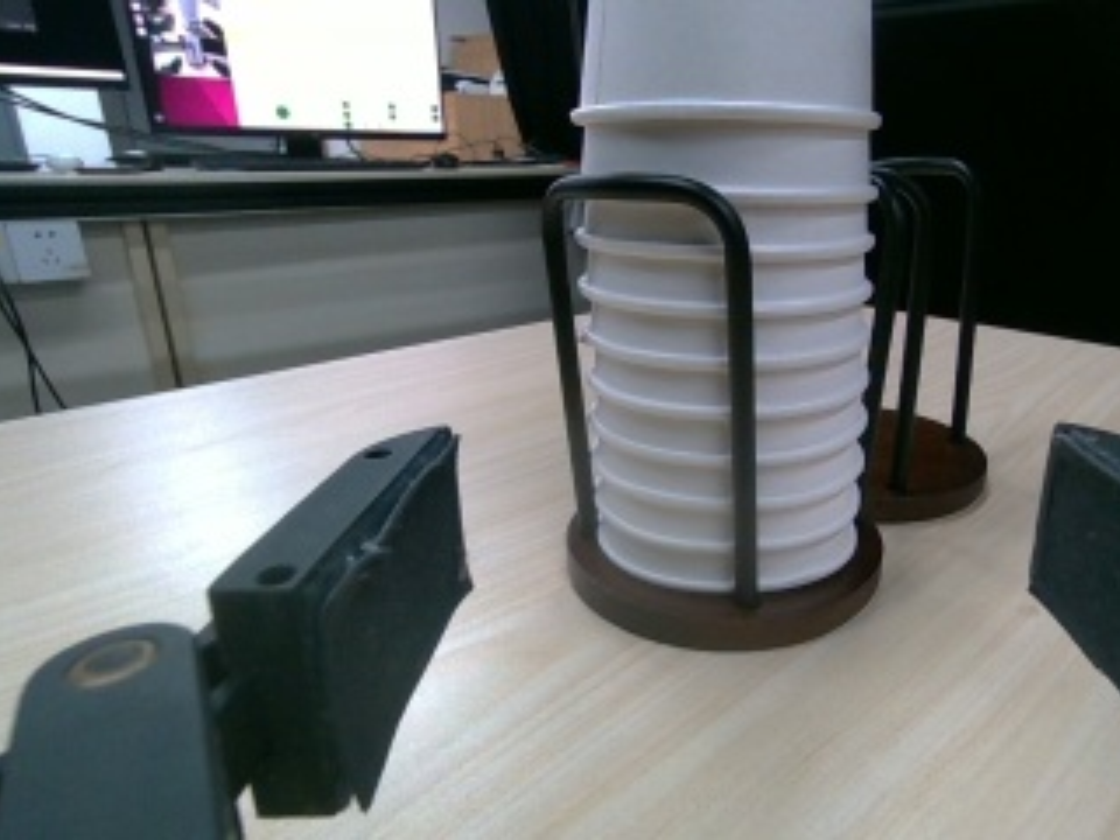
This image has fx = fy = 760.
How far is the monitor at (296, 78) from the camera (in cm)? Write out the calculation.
Real size ~ 61.3 cm
Endpoints: (141, 78), (439, 78)
Size in the image = 439 - 141 = 298 px
Depth = focal length * real size / size in the image = 760 * 61.3 / 298 = 156.3 cm
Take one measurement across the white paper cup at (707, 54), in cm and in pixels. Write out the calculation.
Real size ~ 7.4 cm
Endpoints: (586, 54), (869, 54)
Size in the image = 869 - 586 = 283 px
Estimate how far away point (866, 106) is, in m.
0.204
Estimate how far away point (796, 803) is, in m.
0.167
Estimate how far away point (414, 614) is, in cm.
8.8
